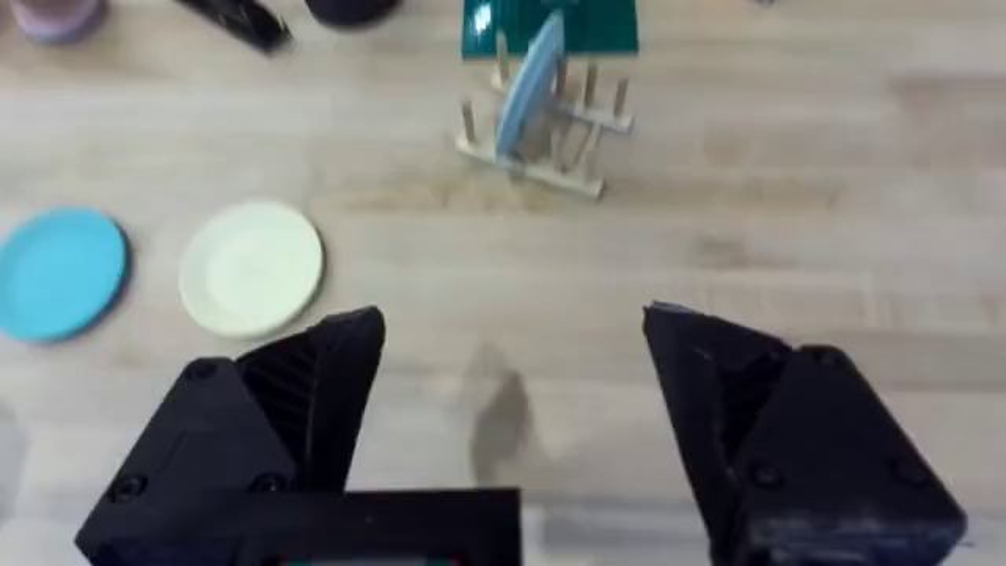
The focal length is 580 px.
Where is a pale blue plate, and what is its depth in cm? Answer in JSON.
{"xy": [530, 85], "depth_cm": 38.7}
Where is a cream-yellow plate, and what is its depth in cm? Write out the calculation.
Pixel: (253, 266)
Edges: (197, 323), (305, 215)
Apparent size = √((305 − 197)² + (323 − 215)²) = 153 px
True size ≈ 11.7 cm
Distance = focal length × true size ÷ apparent size = 580 × 11.7 ÷ 153 = 44.4 cm
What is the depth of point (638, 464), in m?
0.405
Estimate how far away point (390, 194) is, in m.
0.483
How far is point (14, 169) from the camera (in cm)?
50.9
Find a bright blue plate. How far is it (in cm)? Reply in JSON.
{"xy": [62, 272], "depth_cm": 46.7}
